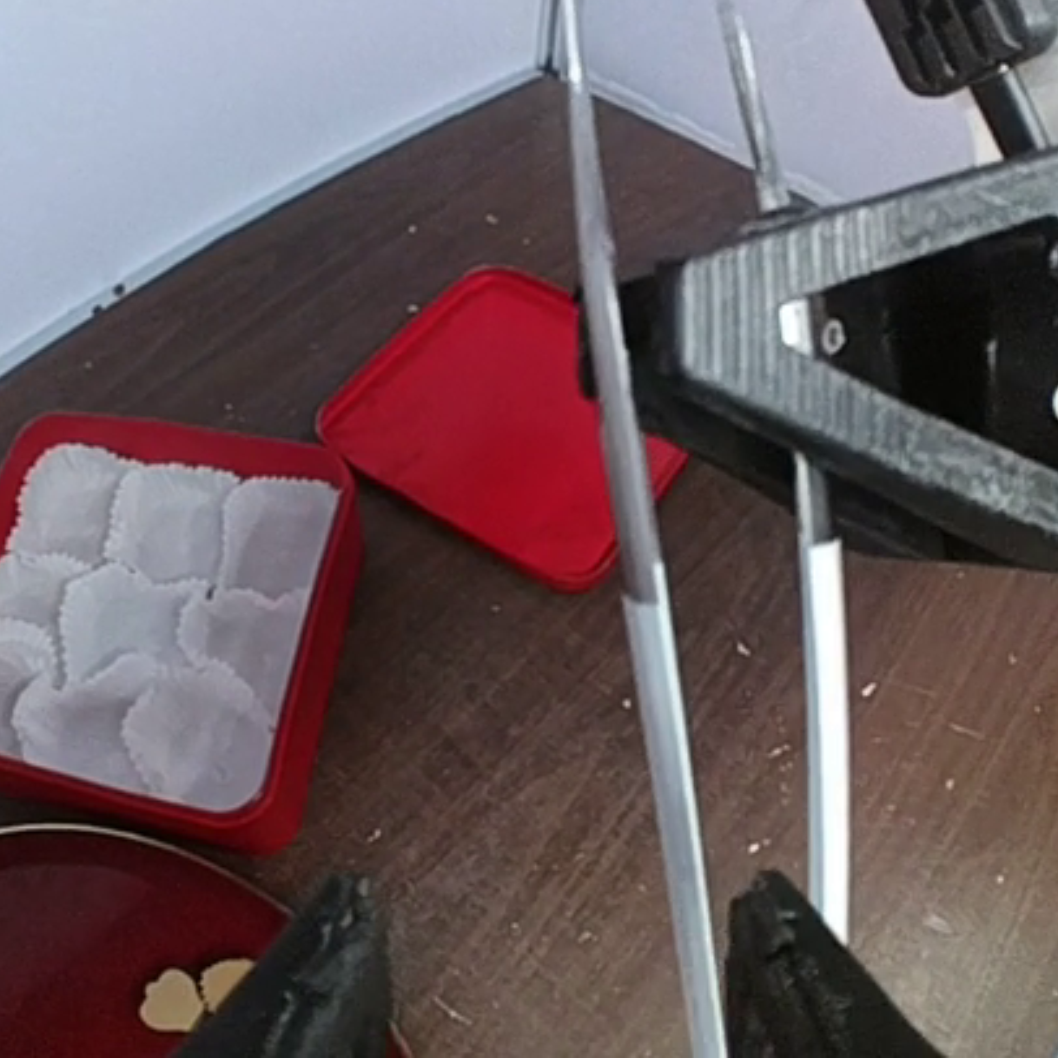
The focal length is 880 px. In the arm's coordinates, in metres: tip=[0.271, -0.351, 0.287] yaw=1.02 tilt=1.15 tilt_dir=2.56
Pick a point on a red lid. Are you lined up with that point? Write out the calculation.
Red lid: at (470, 418)
Going straight down, the gripper lands at: (503, 1042)
Gap right in the image ≈ -0.031 m
Gap up in the image ≈ 0.327 m
Image right, in the arm's axes = (cos(yaw), sin(yaw)) = (cos(1.02), sin(1.02)) = (0.523, 0.852)
Image up, in the arm's axes = (-sin(yaw), cos(yaw)) = (-0.852, 0.523)
Move = gap right × image right + gap up × image up = -0.031 × (0.523, 0.852) + 0.327 × (-0.852, 0.523) = (-0.295, 0.145) m
Target = tip + move = (0.271, -0.351) + (-0.295, 0.145) = (-0.024, -0.206) m
Distance to move = √((-0.295)² + 0.145²) = 0.329 m
Lined up (within 0.02 m)? 0.329 ≥ 0.02, so no
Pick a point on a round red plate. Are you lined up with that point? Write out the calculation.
Round red plate: at (24, 939)
Going straight down, the gripper lands at: (503, 1042)
Gap right in the image ≈ -0.208 m
Gap up in the image ≈ 0.014 m
Image right, in the arm's axes = (cos(yaw), sin(yaw)) = (cos(1.02), sin(1.02)) = (0.523, 0.852)
Image up, in the arm's axes = (-sin(yaw), cos(yaw)) = (-0.852, 0.523)
Move = gap right × image right + gap up × image up = -0.208 × (0.523, 0.852) + 0.014 × (-0.852, 0.523) = (-0.121, -0.170) m
Target = tip + move = (0.271, -0.351) + (-0.121, -0.170) = (0.150, -0.521) m
Distance to move = √((-0.121)² + (-0.170)²) = 0.209 m
Lined up (within 0.02 m)? 0.209 ≥ 0.02, so no
